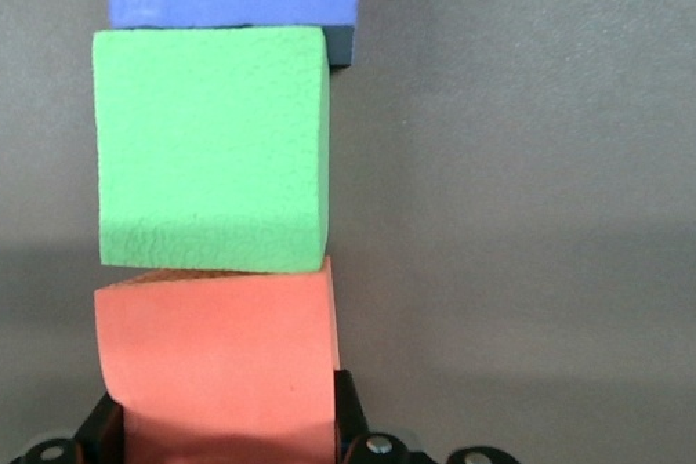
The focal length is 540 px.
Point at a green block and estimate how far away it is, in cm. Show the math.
Pixel: (213, 116)
Edges: (210, 29), (210, 268)
Apparent span = 268 - 29 = 239 px
Actual span ≈ 5.8 cm
Distance from the camera = focal length × actual span / apparent span = 540 × 5.8 / 239 = 13.1 cm
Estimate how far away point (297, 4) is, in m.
0.126
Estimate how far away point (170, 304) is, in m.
0.135
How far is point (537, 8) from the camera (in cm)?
17.1
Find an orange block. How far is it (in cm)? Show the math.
Pixel: (218, 361)
Edges: (125, 406), (332, 392)
Apparent span = √((332 - 125)² + (406 - 392)²) = 207 px
Actual span ≈ 5.1 cm
Distance from the camera = focal length × actual span / apparent span = 540 × 5.1 / 207 = 13.3 cm
